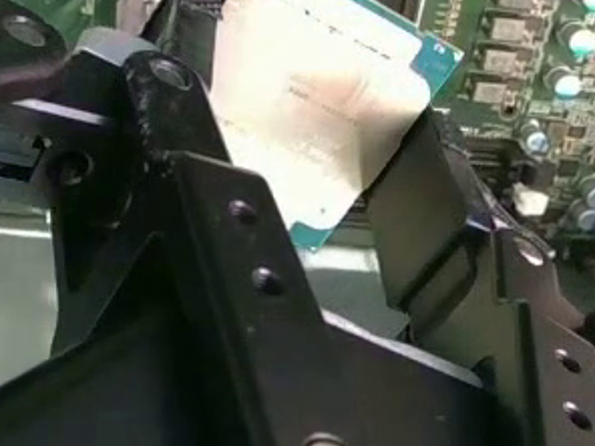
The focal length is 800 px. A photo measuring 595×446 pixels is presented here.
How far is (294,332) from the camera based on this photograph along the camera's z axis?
0.079 meters

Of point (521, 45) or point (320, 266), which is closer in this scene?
point (521, 45)

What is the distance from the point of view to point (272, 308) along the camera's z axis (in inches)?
3.15

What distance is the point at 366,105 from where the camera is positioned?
0.151 m

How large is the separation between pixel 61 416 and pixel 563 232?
0.814 feet

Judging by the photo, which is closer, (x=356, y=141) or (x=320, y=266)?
(x=356, y=141)

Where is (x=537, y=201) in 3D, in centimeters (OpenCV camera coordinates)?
(7.6, -0.7, 25.8)

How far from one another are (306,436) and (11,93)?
0.187 ft

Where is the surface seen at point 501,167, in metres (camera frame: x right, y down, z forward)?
(0.067, -0.019, 0.267)

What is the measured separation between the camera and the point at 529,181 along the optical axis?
0.837ft

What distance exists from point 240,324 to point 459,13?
0.613ft

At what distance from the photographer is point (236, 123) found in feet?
0.493

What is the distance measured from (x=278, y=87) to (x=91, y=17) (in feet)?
0.357

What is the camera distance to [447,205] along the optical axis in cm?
13.7

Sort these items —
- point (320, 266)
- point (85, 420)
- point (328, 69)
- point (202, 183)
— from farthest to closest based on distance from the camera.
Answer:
1. point (320, 266)
2. point (328, 69)
3. point (202, 183)
4. point (85, 420)

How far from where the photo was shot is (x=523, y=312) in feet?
0.354

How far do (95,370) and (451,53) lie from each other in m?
0.100

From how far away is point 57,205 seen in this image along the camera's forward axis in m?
0.109

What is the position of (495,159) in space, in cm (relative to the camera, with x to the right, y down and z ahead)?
(6.5, -2.1, 26.6)

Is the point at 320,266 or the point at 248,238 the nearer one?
the point at 248,238

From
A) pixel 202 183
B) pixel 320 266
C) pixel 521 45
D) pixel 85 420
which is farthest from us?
pixel 320 266

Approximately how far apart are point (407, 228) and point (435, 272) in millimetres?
12

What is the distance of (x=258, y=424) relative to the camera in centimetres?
6.7
